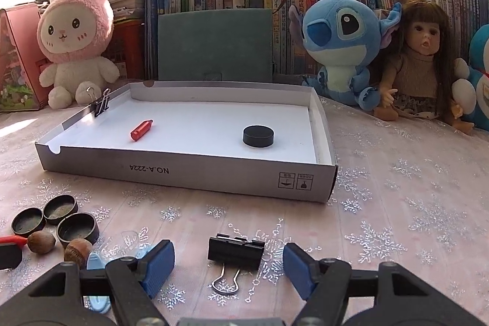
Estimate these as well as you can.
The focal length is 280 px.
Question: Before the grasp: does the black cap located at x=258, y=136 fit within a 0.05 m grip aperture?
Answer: yes

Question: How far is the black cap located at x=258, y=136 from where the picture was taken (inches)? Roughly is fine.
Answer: approx. 11 in

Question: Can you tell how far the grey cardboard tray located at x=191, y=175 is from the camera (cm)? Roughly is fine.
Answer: approx. 22 cm

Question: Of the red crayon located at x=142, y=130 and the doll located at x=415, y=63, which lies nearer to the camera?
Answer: the red crayon

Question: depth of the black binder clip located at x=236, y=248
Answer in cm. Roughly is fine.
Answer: approx. 16 cm

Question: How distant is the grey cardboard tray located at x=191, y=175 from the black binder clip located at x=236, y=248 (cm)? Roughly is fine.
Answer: approx. 8 cm

